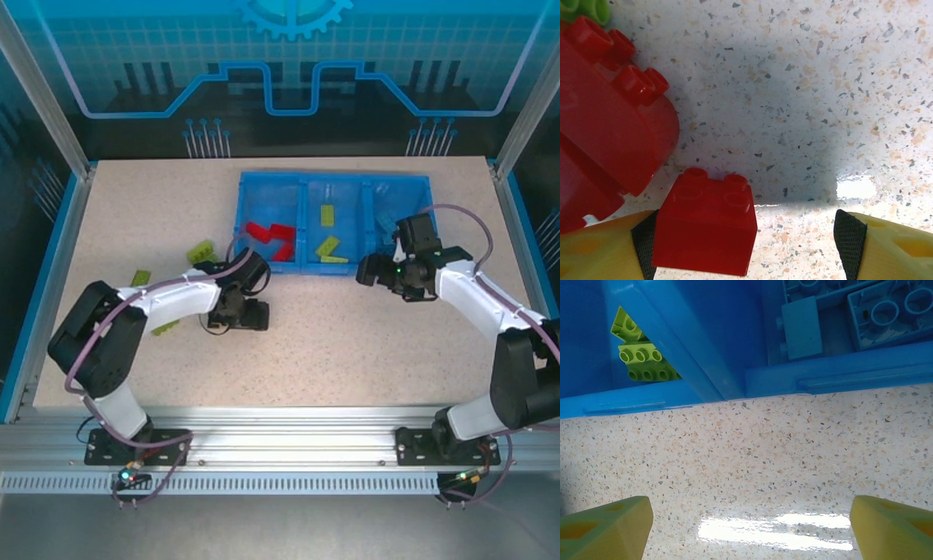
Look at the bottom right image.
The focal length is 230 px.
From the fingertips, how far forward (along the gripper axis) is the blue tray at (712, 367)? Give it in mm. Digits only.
31
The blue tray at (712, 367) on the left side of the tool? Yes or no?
Yes.
